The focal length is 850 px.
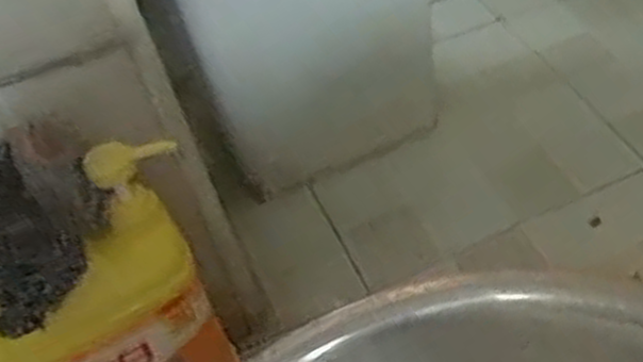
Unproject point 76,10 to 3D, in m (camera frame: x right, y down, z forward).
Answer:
(-0.143, -0.103, 0.555)

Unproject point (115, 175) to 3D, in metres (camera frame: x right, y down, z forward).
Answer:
(-0.120, -0.003, 0.548)

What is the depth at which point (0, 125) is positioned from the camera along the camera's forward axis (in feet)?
1.83

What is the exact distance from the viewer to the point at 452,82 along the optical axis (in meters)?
0.92

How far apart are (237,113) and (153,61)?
285mm

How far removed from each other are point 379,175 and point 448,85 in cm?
12.7

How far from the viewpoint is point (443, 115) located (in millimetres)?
912

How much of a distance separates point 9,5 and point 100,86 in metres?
0.07

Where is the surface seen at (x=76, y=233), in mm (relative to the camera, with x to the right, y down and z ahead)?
(-142, 31, 548)

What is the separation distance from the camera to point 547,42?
0.98 metres

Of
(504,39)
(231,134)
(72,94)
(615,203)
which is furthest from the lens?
(504,39)

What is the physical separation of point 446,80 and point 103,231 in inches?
18.74

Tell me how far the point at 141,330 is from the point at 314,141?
1.220 feet

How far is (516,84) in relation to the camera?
37.02 inches

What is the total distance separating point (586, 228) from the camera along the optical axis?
2.466ft

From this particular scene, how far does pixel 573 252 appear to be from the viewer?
0.74 m

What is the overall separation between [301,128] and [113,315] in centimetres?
36.8

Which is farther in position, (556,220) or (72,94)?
(556,220)

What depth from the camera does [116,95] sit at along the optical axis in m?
0.58

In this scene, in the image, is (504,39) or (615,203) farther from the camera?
(504,39)

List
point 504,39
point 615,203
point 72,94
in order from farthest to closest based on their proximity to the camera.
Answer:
point 504,39 → point 615,203 → point 72,94

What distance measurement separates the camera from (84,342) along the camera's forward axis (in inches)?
22.50
